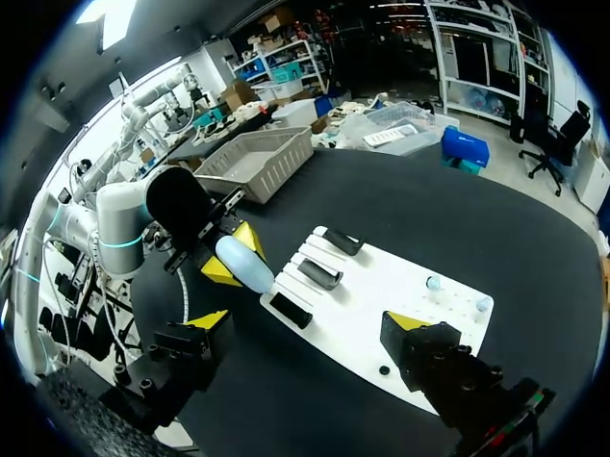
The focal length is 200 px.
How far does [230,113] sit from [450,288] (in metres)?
3.974

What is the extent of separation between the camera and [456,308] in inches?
7.12

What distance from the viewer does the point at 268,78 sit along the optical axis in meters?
3.316

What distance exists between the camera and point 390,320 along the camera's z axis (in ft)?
0.301

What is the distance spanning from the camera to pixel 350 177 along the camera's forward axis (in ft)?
1.368

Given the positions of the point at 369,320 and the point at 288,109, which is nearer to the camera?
the point at 369,320

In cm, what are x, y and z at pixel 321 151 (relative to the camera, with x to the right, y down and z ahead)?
(4.6, -21.4, 53.3)

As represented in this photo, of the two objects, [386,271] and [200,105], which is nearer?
[386,271]

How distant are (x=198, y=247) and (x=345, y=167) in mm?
363

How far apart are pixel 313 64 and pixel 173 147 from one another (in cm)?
255.1

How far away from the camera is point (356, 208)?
0.353 m

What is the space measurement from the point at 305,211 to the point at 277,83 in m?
2.793

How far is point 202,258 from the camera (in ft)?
0.583

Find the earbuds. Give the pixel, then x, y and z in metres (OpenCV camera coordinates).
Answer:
[433,283], at (0.144, 0.060, 0.188)

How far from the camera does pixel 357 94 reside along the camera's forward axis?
315.4 cm

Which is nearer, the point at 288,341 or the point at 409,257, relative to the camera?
the point at 288,341

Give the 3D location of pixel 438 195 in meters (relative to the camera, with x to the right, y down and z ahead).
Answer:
(0.241, -0.063, 0.308)

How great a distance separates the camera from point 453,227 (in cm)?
25.9
